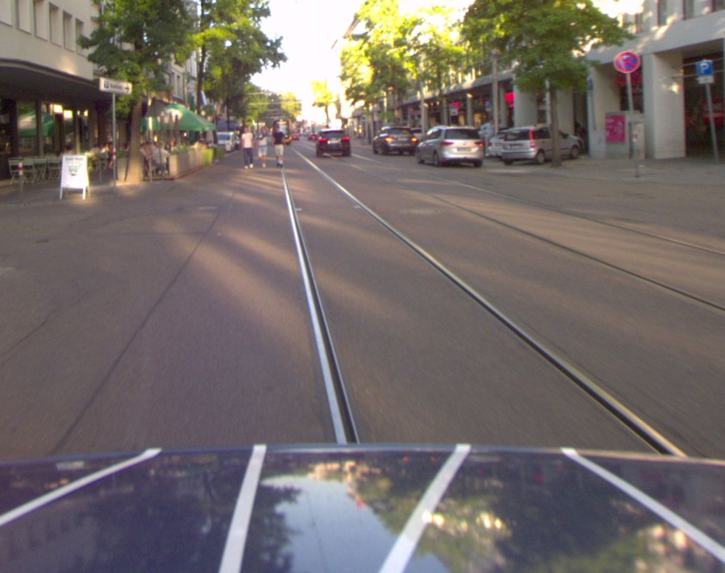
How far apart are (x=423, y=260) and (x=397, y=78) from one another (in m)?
44.6

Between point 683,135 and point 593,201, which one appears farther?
point 683,135

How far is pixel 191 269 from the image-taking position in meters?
7.46

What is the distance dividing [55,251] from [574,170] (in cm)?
1784

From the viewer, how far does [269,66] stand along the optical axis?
48689 mm

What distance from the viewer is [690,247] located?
846 cm

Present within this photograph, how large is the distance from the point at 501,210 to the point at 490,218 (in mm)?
1063

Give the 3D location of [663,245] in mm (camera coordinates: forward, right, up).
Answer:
(8594, 3765, 620)

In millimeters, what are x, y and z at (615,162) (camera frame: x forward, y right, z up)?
(23354, 9020, 4659)

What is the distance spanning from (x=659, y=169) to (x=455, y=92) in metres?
27.1

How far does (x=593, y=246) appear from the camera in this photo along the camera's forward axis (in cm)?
856

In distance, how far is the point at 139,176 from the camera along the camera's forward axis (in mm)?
19478

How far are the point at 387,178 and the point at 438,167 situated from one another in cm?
490

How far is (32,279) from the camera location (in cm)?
692

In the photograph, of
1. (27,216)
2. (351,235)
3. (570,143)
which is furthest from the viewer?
(570,143)

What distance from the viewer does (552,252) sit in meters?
8.14

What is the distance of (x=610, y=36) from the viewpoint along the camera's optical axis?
68.2ft

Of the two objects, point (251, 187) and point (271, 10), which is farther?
point (271, 10)

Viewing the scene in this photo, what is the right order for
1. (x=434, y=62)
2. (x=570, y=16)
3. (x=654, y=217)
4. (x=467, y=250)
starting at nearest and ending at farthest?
(x=467, y=250) → (x=654, y=217) → (x=570, y=16) → (x=434, y=62)

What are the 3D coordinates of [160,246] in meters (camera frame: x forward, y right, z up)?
(8.85, -3.09, 0.57)

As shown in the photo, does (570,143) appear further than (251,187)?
Yes

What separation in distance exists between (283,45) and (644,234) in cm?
4528

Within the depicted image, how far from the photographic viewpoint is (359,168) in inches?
987
